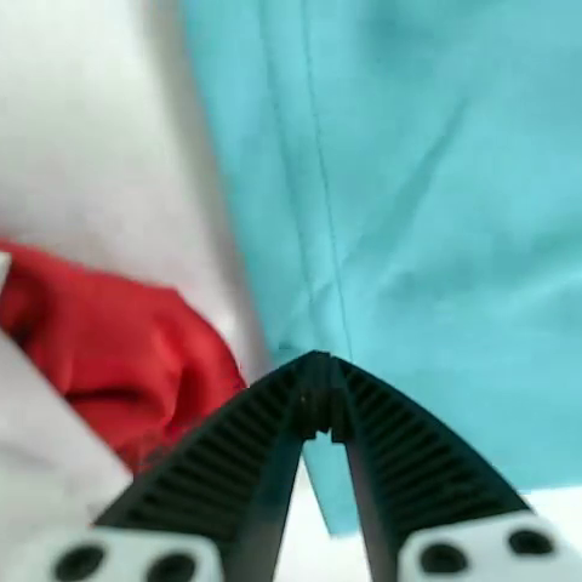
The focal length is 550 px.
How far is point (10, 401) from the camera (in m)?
0.118
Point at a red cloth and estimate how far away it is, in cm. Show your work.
Position in the image: (114, 352)
Edge pixels: (41, 371), (138, 282)
Size in the image = √((138 − 41)² + (371 − 282)²) = 132 px
Physical size ≈ 3.1 cm
Distance = focal length × physical size ÷ size in the image = 550 × 3.1 ÷ 132 = 12.9 cm
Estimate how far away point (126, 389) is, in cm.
13.1
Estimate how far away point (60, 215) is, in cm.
12.5
